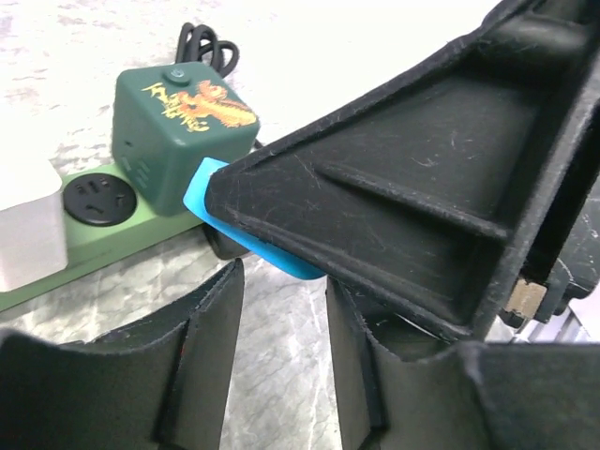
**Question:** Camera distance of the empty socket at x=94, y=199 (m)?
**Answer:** 0.193 metres

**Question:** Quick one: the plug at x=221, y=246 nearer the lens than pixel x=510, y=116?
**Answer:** no

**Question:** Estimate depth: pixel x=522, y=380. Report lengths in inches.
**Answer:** 1.2 inches

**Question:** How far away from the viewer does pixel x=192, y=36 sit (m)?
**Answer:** 0.301 metres

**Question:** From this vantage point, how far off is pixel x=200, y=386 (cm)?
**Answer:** 8.9 centimetres

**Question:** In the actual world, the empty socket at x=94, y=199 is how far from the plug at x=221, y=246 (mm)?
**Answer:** 87 millimetres

